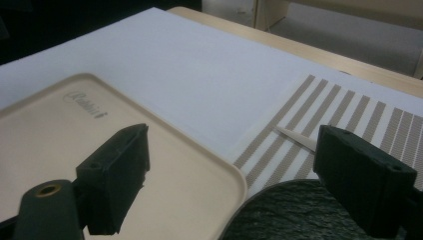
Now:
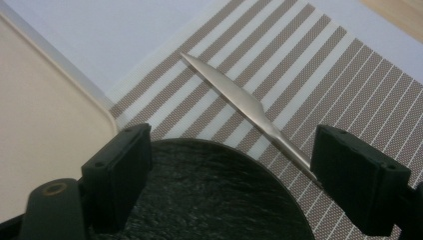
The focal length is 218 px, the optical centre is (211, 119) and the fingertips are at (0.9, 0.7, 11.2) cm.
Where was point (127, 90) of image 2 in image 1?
[239, 154]
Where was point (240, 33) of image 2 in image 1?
[309, 111]
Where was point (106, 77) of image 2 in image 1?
[221, 146]
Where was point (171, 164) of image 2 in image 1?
[295, 201]
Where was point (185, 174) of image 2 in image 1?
[308, 209]
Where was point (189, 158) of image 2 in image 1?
[309, 195]
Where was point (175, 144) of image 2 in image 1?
[296, 183]
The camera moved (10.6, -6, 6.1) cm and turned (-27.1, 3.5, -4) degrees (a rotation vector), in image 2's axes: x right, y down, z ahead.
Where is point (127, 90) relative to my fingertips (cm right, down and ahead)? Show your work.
In image 1: (239, 154)
Lens distortion: small
Without the rotation = (239, 154) rotated by (27.1, -3.5, 4) degrees = (227, 50)
Parallax in x = 227 - 127 = 100 px
Pixels from centre = 227 - 211 = 16 px
Depth = (focal length × move right - pixels from centre × move ahead) / parallax = (218 × 10.6 - 16 × 6.1) / 100 = (2310.8 - 97.6) / 100 = 2213.2 / 100 = 22.1 cm
Right of the camera = (x - centre x) × depth / focal length = (127 - 211) × 22.1 / 218 = -8.5 cm
Down from the camera = (y - centre y) × depth / focal length = (90 - 119) × 22.1 / 218 = -2.9 cm
Offset = (right, down, depth) - fingertips = (-8.5, -2.9, 22.1) - (0.9, 0.7, 11.2) = (-9.4, -3.6, 10.9) cm
If I closed now, would that point be between the fingertips? no
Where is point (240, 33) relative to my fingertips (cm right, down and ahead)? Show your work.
In image 1: (309, 111)
Lens distortion: small
Without the rotation = (309, 111) rotated by (27.1, -3.5, 4) degrees = (309, 7)
Parallax in x = 309 - 240 = 69 px
Pixels from centre = 309 - 211 = 98 px
Depth = (focal length × move right - pixels from centre × move ahead) / parallax = (218 × 10.6 - 98 × 6.1) / 69 = (2310.8 - 597.8) / 69 = 1713 / 69 = 24.8 cm
Right of the camera ≈ 3.4 cm
Down from the camera ≈ -9.9 cm
Offset = (right, down, depth) - fingertips = (3.4, -9.9, 24.8) - (0.9, 0.7, 11.2) = (2.5, -10.6, 13.6) cm
If I closed now, would that point be between the fingertips? no
